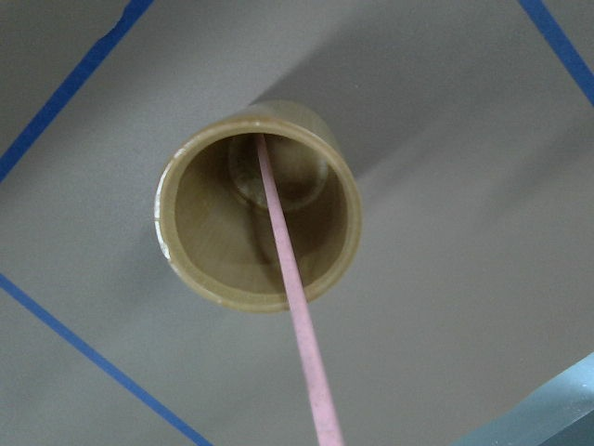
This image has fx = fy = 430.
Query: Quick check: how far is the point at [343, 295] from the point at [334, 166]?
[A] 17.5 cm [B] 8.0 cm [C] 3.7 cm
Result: A
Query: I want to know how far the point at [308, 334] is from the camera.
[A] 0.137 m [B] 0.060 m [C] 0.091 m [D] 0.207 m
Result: A
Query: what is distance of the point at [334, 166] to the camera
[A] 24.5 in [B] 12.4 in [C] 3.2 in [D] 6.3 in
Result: D
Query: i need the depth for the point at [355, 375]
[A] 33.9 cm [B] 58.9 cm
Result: A
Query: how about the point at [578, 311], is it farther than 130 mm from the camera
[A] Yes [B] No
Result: A
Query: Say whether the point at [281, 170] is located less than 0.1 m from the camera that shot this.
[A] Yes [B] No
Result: B
